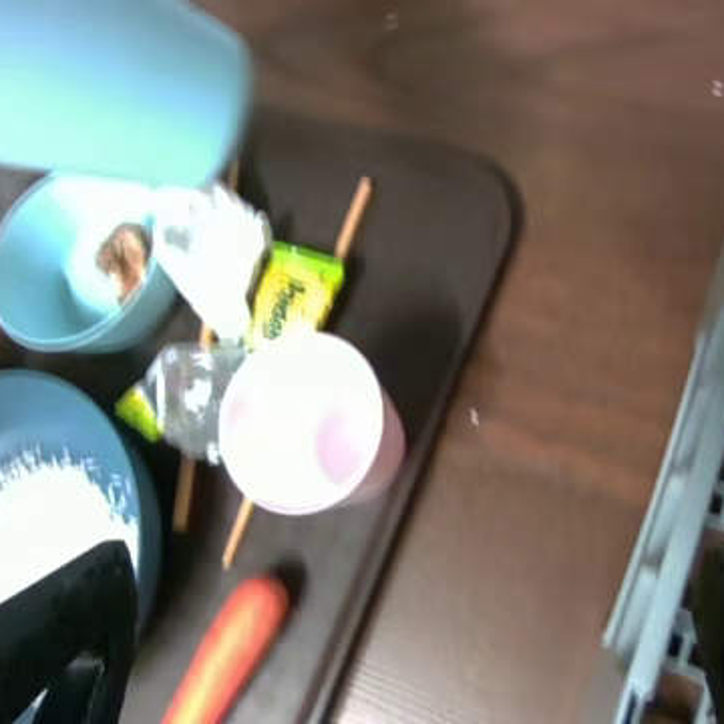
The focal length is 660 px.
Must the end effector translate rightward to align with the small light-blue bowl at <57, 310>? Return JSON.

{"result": false}

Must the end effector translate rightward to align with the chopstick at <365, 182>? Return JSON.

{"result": false}

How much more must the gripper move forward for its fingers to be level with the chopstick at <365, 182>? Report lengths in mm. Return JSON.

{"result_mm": 345}

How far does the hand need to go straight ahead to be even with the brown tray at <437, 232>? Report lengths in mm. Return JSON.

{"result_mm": 316}

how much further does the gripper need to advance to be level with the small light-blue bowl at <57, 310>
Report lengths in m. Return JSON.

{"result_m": 0.330}

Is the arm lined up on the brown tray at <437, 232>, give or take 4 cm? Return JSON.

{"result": true}

